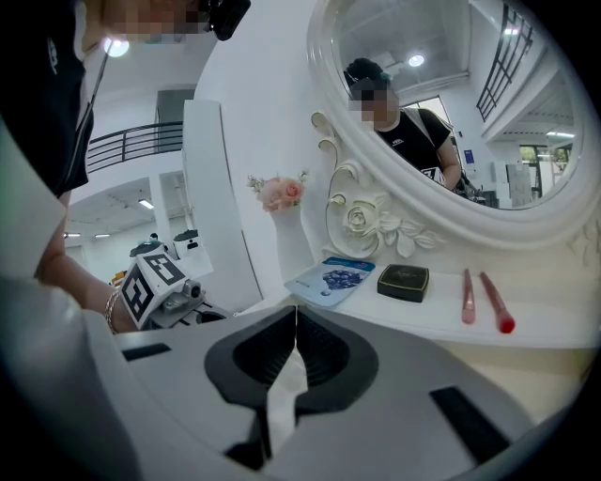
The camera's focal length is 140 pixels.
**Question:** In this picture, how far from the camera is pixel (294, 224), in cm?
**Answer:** 32.5

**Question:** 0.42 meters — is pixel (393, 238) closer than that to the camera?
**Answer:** yep

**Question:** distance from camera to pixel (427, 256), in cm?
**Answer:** 17.9

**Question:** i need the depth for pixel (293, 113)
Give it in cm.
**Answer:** 29.3

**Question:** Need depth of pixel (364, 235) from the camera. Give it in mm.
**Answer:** 233

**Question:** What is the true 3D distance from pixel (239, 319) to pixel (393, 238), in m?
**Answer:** 0.248

